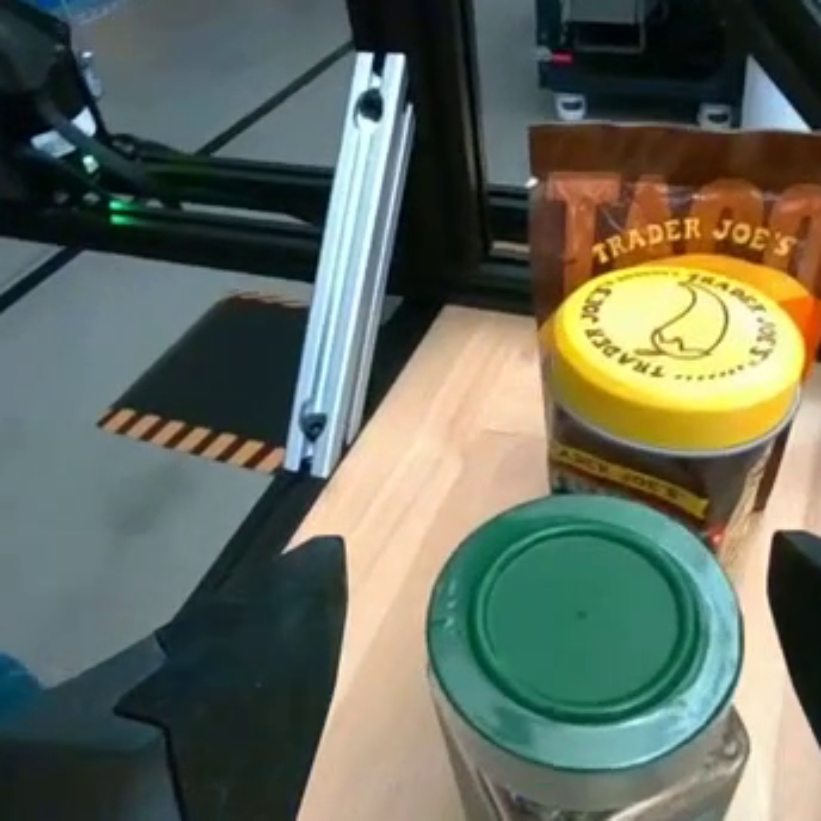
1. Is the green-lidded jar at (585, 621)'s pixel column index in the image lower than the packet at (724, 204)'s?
yes
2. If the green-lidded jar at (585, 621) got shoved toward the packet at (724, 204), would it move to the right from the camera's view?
yes
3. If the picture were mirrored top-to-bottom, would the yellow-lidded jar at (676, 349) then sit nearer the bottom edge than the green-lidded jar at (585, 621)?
yes
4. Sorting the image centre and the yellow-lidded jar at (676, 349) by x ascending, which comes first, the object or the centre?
the centre
